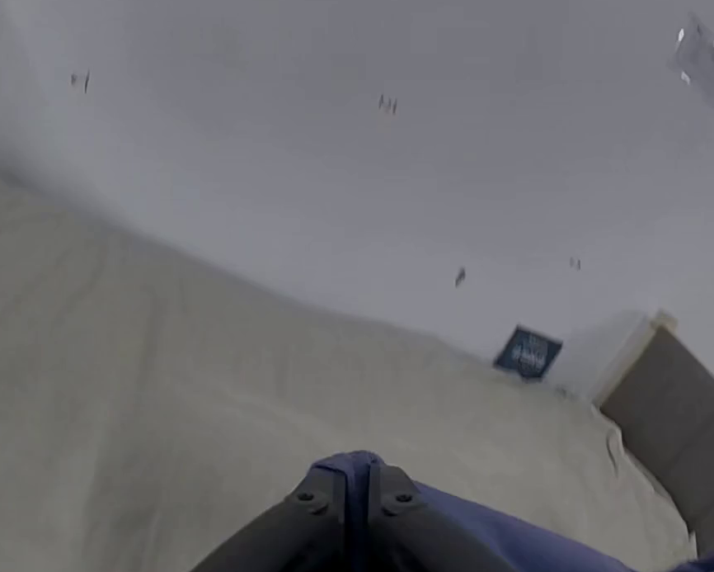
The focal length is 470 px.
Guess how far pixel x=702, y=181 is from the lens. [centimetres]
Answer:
approx. 102.5 centimetres
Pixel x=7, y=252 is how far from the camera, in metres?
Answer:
approx. 0.672 metres
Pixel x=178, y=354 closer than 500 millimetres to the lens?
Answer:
no
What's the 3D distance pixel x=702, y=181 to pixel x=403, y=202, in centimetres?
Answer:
approx. 84.4 centimetres
